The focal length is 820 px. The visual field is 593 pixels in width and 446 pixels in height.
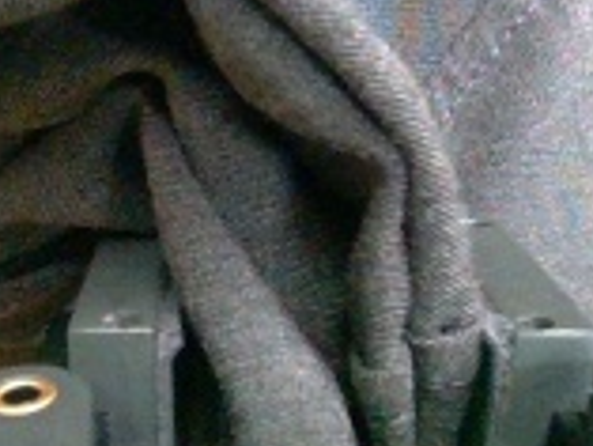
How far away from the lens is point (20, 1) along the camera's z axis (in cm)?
7.4

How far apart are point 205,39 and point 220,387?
34mm

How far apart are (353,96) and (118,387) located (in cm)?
3.5

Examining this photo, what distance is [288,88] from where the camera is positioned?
79 mm

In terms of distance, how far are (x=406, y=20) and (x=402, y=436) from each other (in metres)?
0.054

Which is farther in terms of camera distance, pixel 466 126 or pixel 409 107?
pixel 466 126

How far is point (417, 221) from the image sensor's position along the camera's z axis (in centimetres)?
7.9

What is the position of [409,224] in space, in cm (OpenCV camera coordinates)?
(1.1, 0.0, 8.0)

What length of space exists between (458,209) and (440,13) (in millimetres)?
37

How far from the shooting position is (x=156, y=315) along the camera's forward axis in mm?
78

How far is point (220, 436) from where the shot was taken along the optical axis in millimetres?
84

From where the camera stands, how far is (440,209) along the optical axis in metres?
0.079

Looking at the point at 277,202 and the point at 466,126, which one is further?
the point at 466,126

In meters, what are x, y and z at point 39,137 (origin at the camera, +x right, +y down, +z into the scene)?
(-0.029, -0.009, 0.091)

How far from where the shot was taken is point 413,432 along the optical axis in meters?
0.082

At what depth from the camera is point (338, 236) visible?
0.086 m

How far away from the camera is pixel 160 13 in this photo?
8.6 centimetres

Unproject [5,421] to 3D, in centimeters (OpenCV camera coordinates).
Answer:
(-2.4, 1.6, 6.6)

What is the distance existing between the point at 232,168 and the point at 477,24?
43 millimetres
